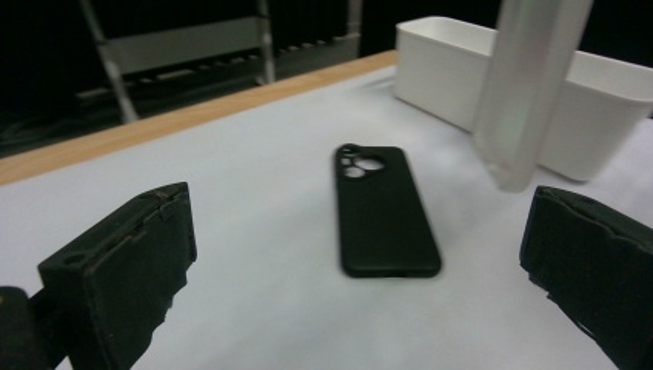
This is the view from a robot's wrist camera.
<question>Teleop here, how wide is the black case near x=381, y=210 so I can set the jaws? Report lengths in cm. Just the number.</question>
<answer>7.5</answer>
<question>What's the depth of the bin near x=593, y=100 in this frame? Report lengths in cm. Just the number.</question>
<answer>29.2</answer>
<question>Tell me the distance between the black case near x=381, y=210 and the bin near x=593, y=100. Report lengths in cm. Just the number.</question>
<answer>21.1</answer>
